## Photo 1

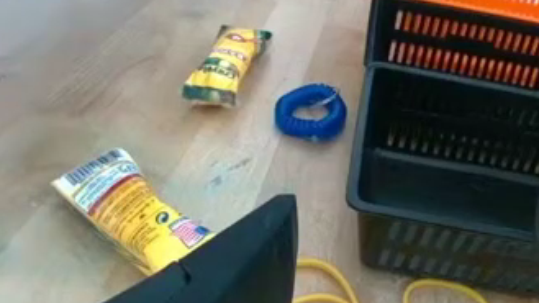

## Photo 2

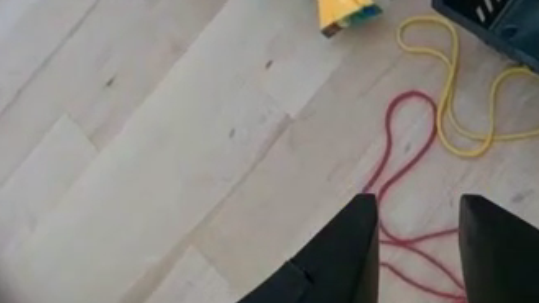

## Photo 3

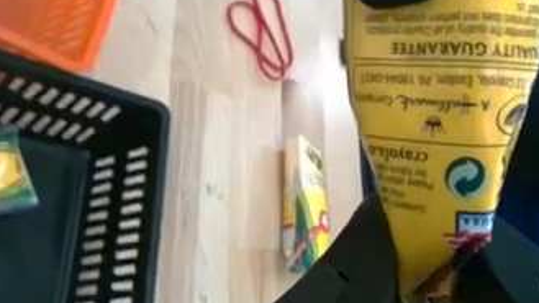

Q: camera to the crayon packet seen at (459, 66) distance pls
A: Approximately 6.4 centimetres
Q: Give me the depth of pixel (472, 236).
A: Approximately 7.7 centimetres
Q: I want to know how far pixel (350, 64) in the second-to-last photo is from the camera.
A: Approximately 30.3 centimetres
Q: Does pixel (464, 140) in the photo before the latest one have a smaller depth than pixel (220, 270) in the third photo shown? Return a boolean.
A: True
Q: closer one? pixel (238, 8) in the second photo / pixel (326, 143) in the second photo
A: Pixel (326, 143) in the second photo
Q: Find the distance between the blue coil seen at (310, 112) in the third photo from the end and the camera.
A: Approximately 34.3 centimetres
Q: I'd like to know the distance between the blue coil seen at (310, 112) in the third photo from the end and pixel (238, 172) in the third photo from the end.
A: Approximately 7.3 centimetres
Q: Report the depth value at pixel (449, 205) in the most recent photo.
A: Approximately 7.3 centimetres
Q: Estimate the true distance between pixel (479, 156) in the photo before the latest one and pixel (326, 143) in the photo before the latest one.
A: Approximately 8.5 centimetres
